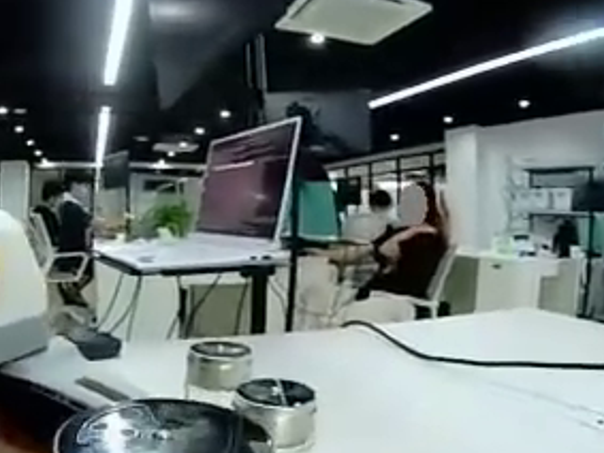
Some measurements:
1. Which is the closer of the two, the spot at pixel (391, 26) or the spot at pixel (295, 167)?
The spot at pixel (295, 167)
2. More than 5 metres between the camera and the spot at pixel (112, 39)?
No
3. depth from camera for the spot at pixel (159, 165)
Answer in metres. Roughly is fine.
5.4 metres
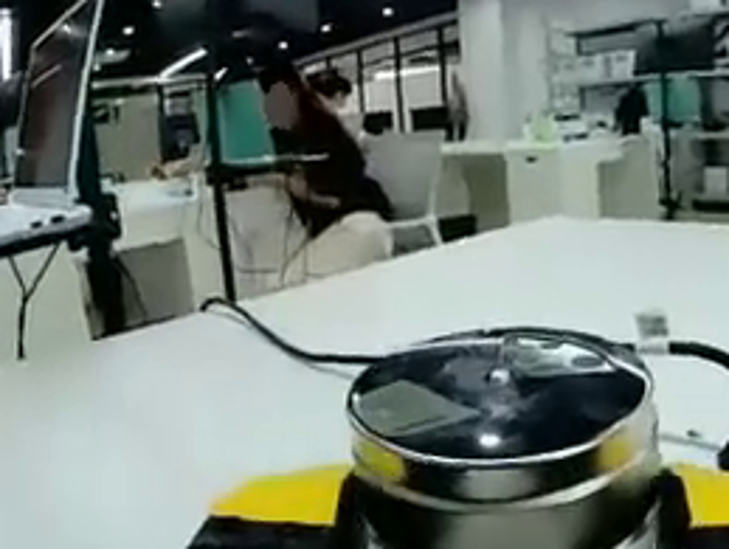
4. Which is the closer of the two, the spot at pixel (679, 156) or the spot at pixel (412, 153)?
The spot at pixel (412, 153)
5. More than 0.6 metres between the camera and the spot at pixel (285, 361)?
No
6. depth from camera for the spot at pixel (361, 299)
Answer in metres. Roughly is fine.
0.6 metres
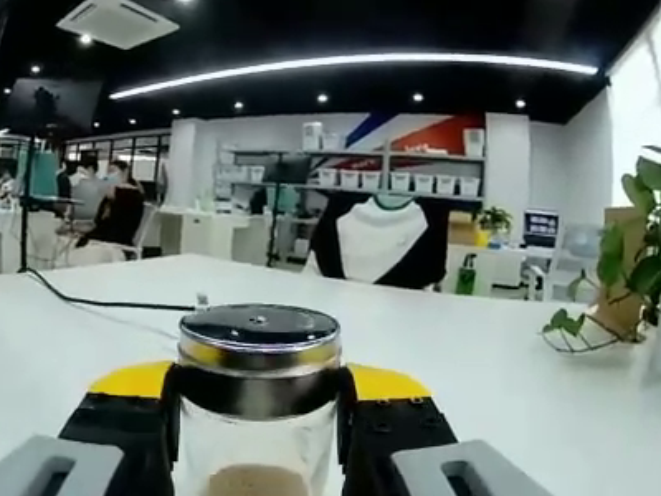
7. Which is the closer of the two, the spot at pixel (380, 85) or the spot at pixel (131, 376)?
The spot at pixel (131, 376)
8. More than 0.1 metres between the camera and the spot at pixel (4, 369)?
Yes
9. depth from camera for the spot at pixel (400, 205)
Answer in metres. Roughly is fine.
1.1 metres
